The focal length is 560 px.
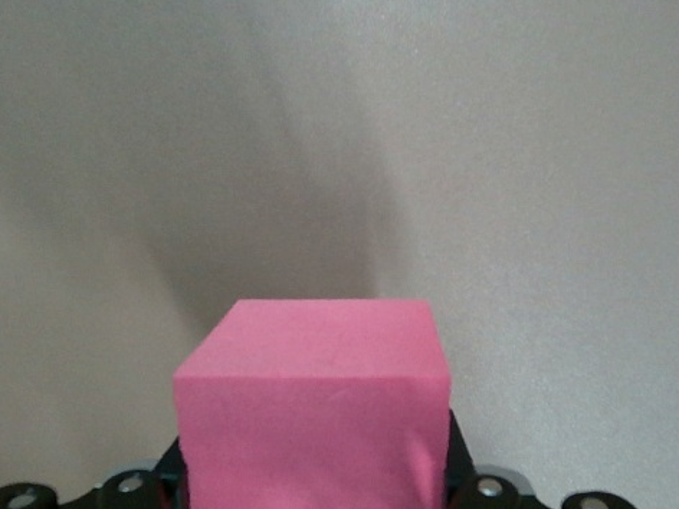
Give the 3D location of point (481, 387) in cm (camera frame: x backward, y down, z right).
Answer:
(-22.1, 5.3, 5.7)

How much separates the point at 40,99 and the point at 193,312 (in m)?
0.100

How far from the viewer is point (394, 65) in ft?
0.673

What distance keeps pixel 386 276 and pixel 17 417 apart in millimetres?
163

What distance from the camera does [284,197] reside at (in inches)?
8.46

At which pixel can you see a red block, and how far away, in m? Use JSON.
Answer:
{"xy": [311, 420], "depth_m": 0.117}

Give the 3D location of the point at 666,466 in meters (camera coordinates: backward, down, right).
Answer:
(-0.222, 0.086, 0.133)

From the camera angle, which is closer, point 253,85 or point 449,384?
point 449,384

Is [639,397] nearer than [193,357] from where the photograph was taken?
No

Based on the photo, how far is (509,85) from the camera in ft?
0.668

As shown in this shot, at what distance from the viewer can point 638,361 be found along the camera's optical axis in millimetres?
216

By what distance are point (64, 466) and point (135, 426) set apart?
36 millimetres

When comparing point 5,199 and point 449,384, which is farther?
point 5,199

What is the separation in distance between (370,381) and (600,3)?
0.170 m

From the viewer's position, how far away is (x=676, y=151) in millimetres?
203

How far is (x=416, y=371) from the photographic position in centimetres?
11.7

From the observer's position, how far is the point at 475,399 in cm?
22.2

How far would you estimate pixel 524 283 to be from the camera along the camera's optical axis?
214 mm
